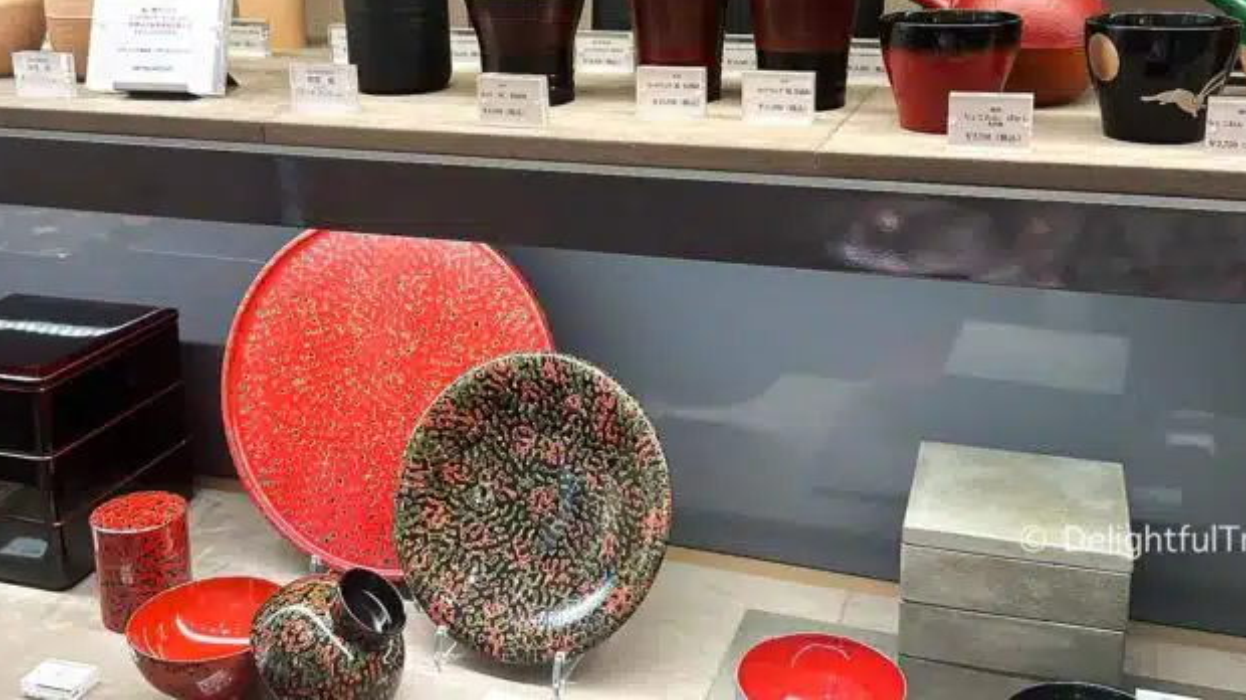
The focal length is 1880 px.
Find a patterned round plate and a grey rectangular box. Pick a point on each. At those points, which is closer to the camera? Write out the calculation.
Patterned round plate: at (356, 377), depth ≈ 166.4 cm
Grey rectangular box: at (1011, 644), depth ≈ 140.8 cm
Compare the depths: 140.8 < 166.4
Answer: grey rectangular box
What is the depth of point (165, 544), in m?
1.57
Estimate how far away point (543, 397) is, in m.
1.52
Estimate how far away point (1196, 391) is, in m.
1.54
